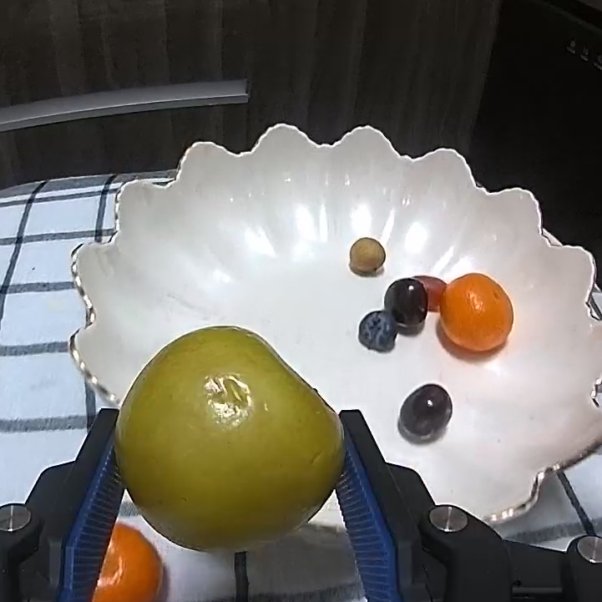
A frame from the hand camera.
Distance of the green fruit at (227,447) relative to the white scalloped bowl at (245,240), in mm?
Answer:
Approximately 257 millimetres
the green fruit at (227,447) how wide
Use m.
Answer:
Approximately 0.043 metres
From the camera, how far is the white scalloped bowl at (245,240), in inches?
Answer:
Approximately 13.2 inches
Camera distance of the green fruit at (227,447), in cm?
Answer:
Approximately 8.6 centimetres
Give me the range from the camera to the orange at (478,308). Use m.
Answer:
Approximately 0.259 metres
